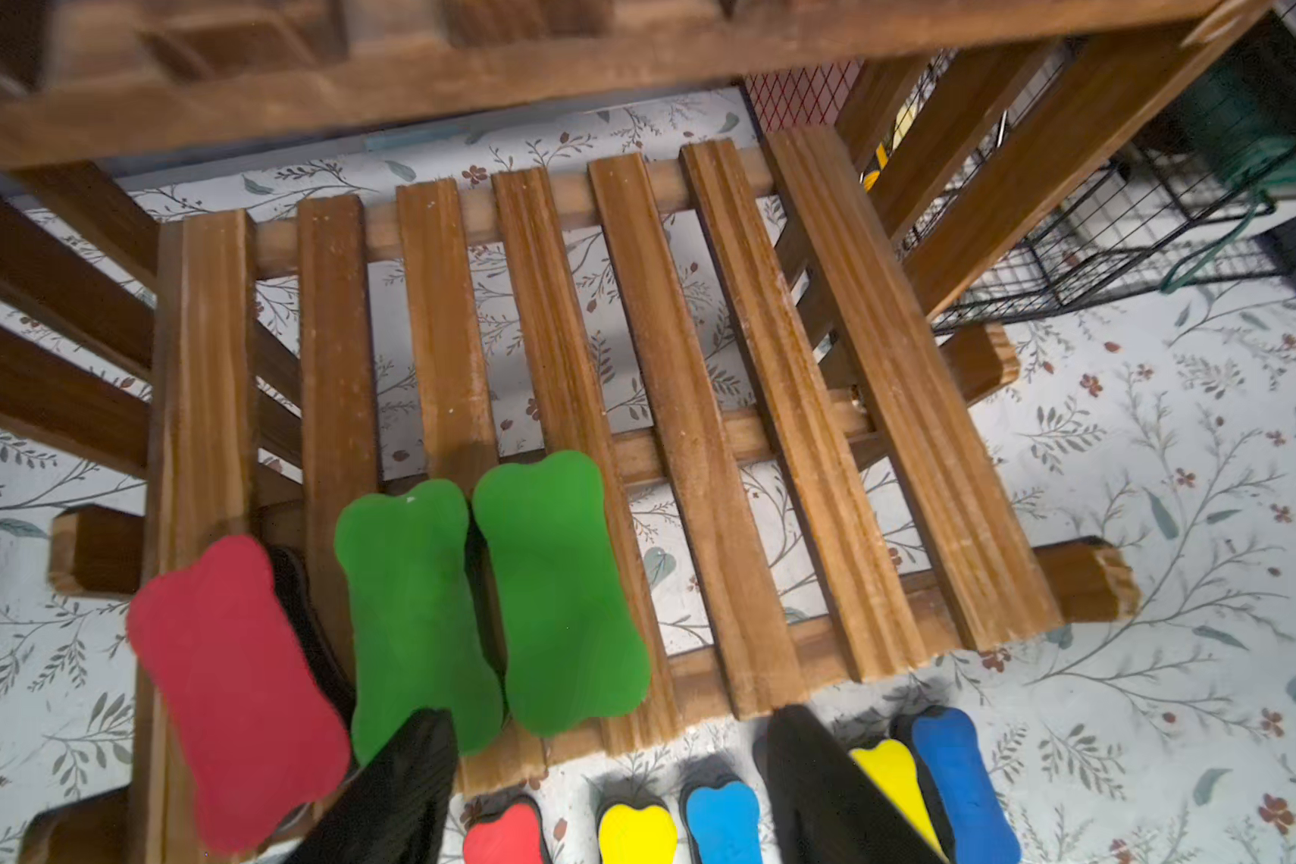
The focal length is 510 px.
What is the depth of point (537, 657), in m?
0.136
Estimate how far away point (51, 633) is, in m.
0.286
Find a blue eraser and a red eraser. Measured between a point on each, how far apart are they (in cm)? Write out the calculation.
Blue eraser: at (721, 812), depth ≈ 25.6 cm
Red eraser: at (217, 644), depth ≈ 13.4 cm
Offset in the image plane ≈ 20.3 cm
Depth offset = 25.6 - 13.4 = 12.2 cm
Total distance = sqrt(offset in the image plane^2 + depth offset^2) = sqrt(20.3^2 + 12.2^2) = 23.7 cm
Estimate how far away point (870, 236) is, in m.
0.210
